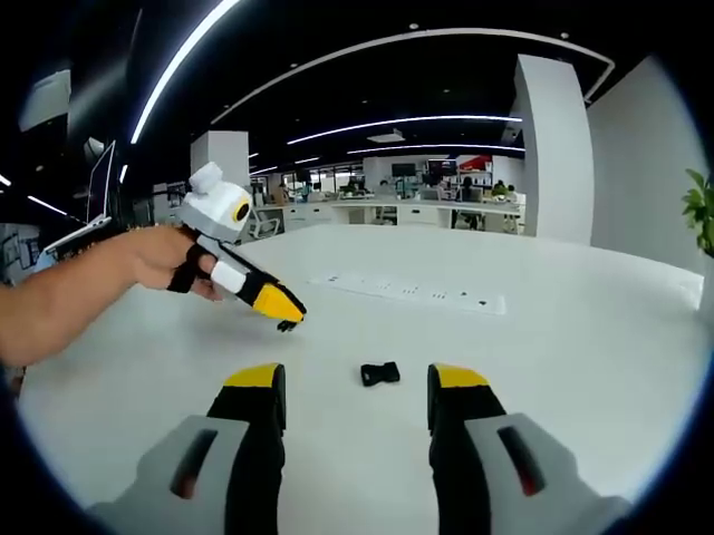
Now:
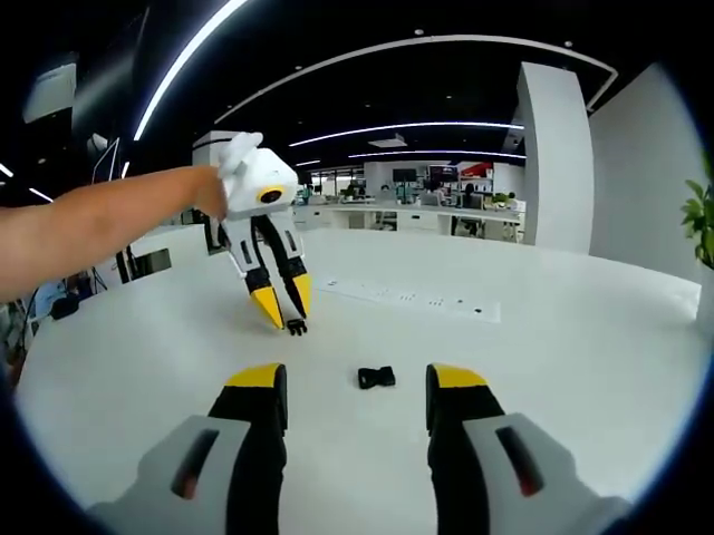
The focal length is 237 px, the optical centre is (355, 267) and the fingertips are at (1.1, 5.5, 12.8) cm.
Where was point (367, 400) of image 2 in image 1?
[370, 397]
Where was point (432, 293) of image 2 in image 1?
[435, 286]
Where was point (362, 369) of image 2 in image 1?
[364, 365]
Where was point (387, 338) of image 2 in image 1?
[390, 333]
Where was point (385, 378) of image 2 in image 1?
[389, 374]
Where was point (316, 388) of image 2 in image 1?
[317, 385]
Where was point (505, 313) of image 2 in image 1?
[510, 305]
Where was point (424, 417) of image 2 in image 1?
[426, 416]
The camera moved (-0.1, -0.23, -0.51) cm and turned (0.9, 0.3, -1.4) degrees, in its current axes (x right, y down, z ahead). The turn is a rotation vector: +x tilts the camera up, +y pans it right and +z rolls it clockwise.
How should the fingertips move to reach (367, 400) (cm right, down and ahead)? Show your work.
In image 1: (370, 397)
Lens distortion: too large to triangulate
Depth by eye ≈ 15.6 cm
Right of the camera ≈ 0.9 cm
Down from the camera ≈ 10.0 cm
From the fingertips = (right, down, depth) − fingertips = (0.9, 10.0, 15.6) − (1.1, 5.5, 12.8) = (-0.2, 4.5, 2.8) cm
Is that point where the fingertips would close? no
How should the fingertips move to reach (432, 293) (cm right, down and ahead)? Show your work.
In image 1: (435, 286)
Lens distortion: small
With the camera's turn undone = (435, 286) rotated by (-0.9, -0.3, 1.4) degrees = (433, 292)
Disparity in x = 433 − 432 = 1 px, too small to triangulate
Depth by eye ≈ 33.4 cm
Right of the camera ≈ 11.3 cm
Down from the camera ≈ 3.9 cm
From the fingertips = (right, down, depth) − fingertips = (11.3, 3.9, 33.4) − (1.1, 5.5, 12.8) = (10.2, -1.6, 20.6) cm
Is that point where the fingertips would close? no
